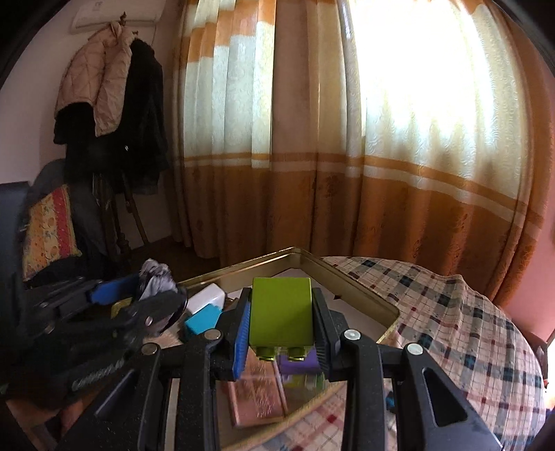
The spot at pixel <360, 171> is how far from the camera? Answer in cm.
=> About 60.7 cm
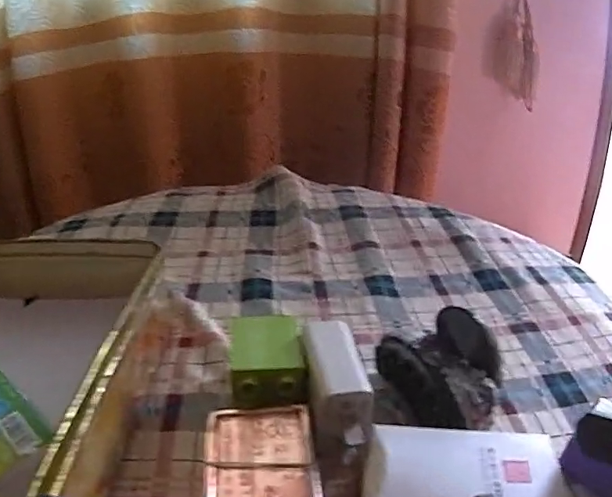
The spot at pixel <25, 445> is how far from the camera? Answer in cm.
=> About 13.8 cm
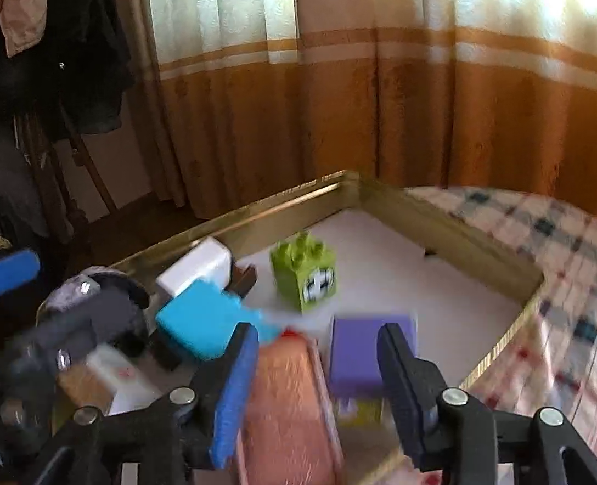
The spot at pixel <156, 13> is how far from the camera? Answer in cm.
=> About 101.4 cm
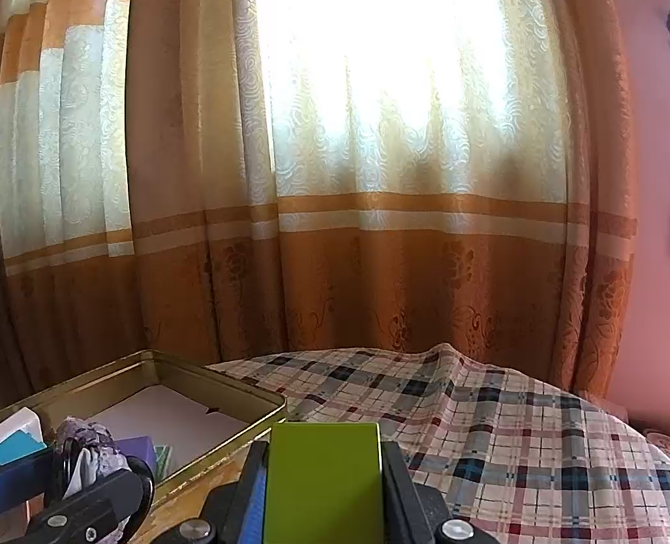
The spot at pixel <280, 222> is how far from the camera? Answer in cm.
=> About 73.3 cm
